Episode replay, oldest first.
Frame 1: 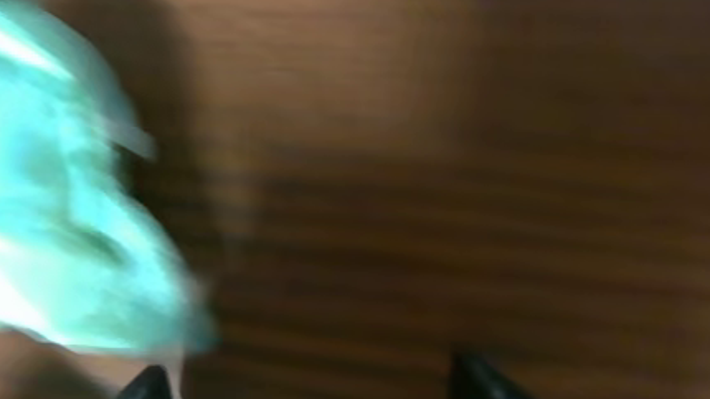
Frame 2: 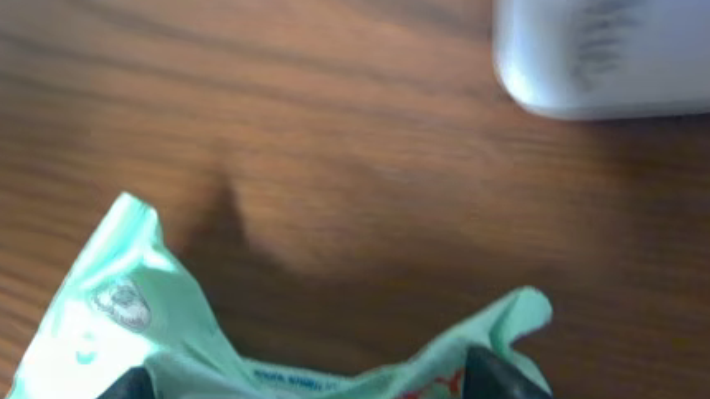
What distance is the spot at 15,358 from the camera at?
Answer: ~0.143 m
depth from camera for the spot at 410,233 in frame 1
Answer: ~0.104 m
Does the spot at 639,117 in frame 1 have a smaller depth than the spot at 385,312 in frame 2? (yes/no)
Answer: Yes
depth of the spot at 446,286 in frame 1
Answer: ~0.102 m
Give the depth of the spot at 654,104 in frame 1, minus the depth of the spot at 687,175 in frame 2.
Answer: -0.022 m
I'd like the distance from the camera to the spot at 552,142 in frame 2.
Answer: ~0.135 m
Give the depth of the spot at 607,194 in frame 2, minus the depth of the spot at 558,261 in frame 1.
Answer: 0.026 m
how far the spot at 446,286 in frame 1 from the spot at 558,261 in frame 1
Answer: ~0.021 m
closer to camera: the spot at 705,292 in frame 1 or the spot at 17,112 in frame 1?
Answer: The spot at 17,112 in frame 1
